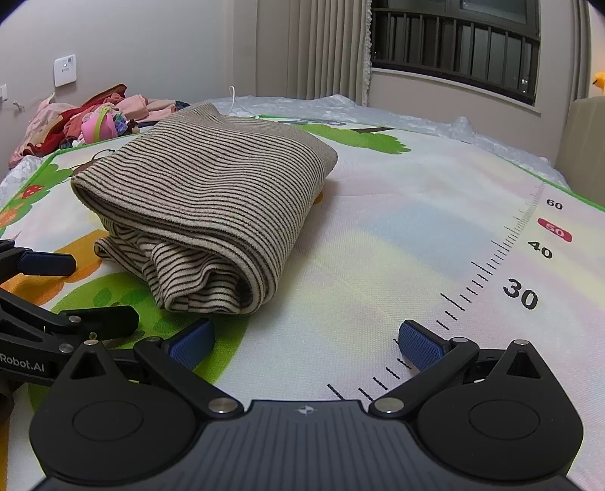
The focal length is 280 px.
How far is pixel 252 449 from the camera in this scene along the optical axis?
0.043 metres

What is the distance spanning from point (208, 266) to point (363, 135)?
1.689ft

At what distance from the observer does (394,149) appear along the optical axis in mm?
462

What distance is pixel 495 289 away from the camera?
0.170 m

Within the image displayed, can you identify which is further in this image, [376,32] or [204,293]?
[376,32]

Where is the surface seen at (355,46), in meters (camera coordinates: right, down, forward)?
(0.360, -1.565, 1.653)

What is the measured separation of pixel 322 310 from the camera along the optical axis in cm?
16.0

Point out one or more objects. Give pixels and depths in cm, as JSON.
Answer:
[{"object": "garment", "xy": [212, 188], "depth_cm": 15.7}, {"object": "ruler scale", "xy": [521, 260], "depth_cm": 19.9}]

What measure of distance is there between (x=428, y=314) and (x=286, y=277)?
9.3 centimetres

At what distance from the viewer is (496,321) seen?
0.483 feet

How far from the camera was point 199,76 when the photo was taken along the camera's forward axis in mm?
1456

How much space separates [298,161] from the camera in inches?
7.76

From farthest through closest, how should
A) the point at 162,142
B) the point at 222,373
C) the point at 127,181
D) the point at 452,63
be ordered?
the point at 452,63 → the point at 162,142 → the point at 127,181 → the point at 222,373

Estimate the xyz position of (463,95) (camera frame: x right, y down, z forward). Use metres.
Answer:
(1.071, -1.104, 1.483)

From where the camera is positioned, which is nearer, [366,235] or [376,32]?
[366,235]

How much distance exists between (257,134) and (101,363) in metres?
0.199

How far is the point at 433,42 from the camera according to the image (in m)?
1.470

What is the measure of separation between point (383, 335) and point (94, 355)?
13.5 centimetres
